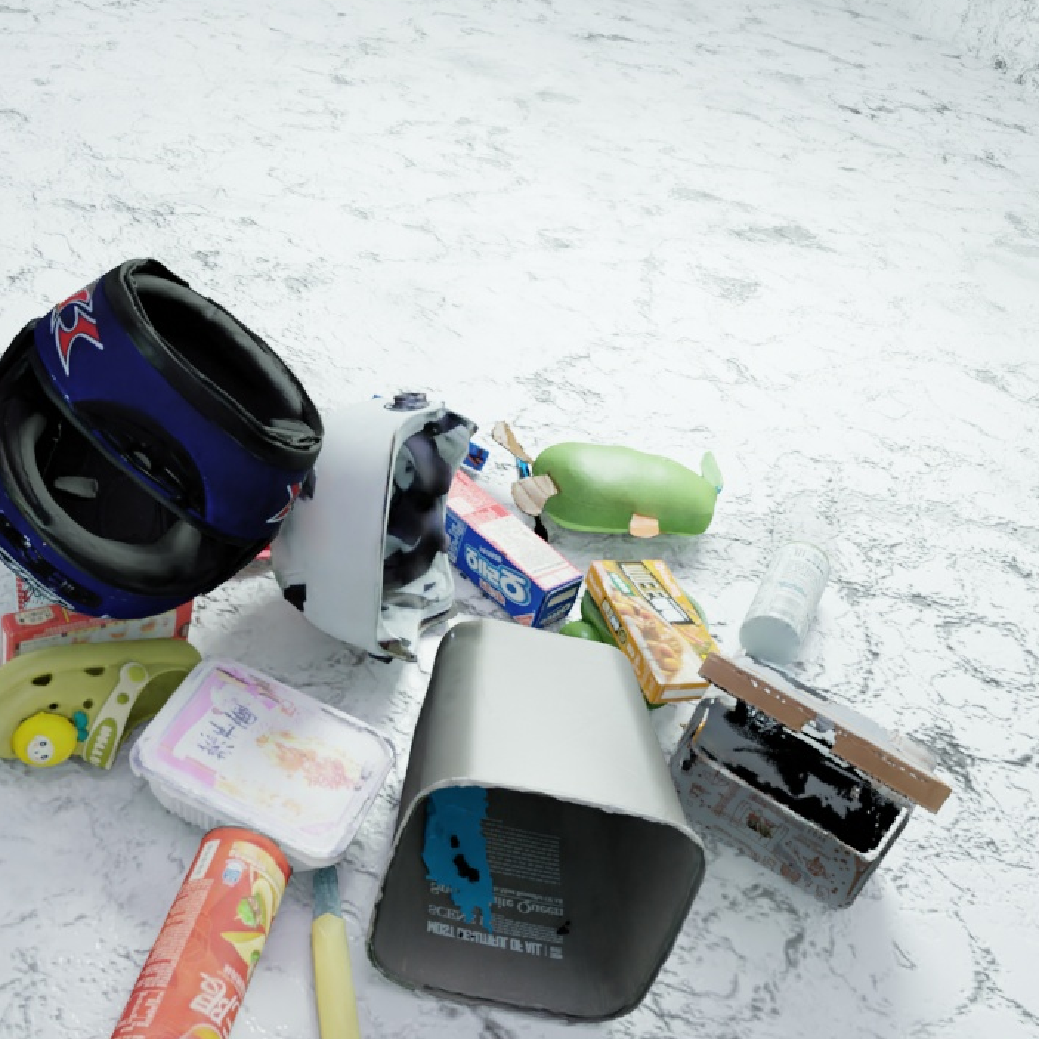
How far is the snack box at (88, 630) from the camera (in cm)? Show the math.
Opposite edges: (2, 636), (192, 613)
True size ≈ 15.4 cm
Size in pixels = √((192 − 2)² + (636 − 613)²) = 191 px
Focal length ≈ 1360 px
Distance from the camera = focal length × true size ÷ size in pixels = 1360 × 15.4 ÷ 191 = 109.7 cm
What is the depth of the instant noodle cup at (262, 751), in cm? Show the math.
Opposite edges: (151, 719), (363, 820)
True size ≈ 17.6 cm
Size in pixels = √((363 − 151)² + (820 − 719)²) = 235 px
Distance from the camera = focal length × true size ÷ size in pixels = 1360 × 17.6 ÷ 235 = 101.9 cm
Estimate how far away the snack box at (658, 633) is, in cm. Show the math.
Opposite edges: (600, 559), (701, 698)
True size ≈ 14.8 cm
Size in pixels = √((701 − 600)² + (698 − 559)²) = 172 px
Distance from the camera = focal length × true size ÷ size in pixels = 1360 × 14.8 ÷ 172 = 117.0 cm
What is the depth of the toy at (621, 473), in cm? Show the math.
Opposite edges: (494, 440), (720, 472)
True size ≈ 23.2 cm
Size in pixels = √((720 − 494)² + (472 − 440)²) = 228 px
Distance from the camera = focal length × true size ÷ size in pixels = 1360 × 23.2 ÷ 228 = 138.4 cm
